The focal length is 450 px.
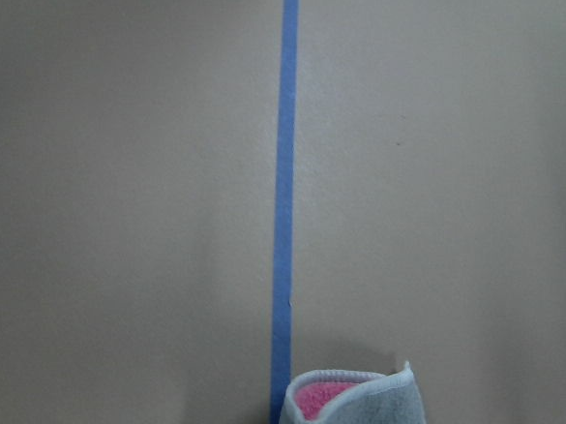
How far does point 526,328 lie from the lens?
272mm

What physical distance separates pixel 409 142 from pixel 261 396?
0.579ft

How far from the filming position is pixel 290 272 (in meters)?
0.232

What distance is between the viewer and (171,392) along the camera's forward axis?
19.7 centimetres

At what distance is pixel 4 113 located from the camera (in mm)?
211

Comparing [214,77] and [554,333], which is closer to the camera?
[214,77]

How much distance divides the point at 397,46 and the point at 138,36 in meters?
0.170

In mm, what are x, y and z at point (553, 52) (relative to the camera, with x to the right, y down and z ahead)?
(218, -128, 365)

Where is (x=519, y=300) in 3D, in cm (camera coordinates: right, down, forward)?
(14.4, 5.4, 27.7)

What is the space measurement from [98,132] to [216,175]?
62mm

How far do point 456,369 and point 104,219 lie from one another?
0.201 metres

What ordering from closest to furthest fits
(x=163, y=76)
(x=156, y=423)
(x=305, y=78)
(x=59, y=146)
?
(x=156, y=423), (x=59, y=146), (x=163, y=76), (x=305, y=78)

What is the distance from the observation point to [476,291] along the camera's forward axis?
26.8 cm

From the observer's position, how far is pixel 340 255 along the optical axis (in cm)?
24.5

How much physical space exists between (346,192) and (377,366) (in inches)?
3.78

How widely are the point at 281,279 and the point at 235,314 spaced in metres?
0.030

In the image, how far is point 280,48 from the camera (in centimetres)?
27.6

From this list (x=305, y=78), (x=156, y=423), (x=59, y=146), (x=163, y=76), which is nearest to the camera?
(x=156, y=423)

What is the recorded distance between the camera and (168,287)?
0.690 ft

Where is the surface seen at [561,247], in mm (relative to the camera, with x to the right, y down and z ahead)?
(186, 24, 303)

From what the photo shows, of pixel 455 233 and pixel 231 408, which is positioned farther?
pixel 455 233

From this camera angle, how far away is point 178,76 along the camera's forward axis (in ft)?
0.812

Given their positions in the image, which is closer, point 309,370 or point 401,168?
point 309,370
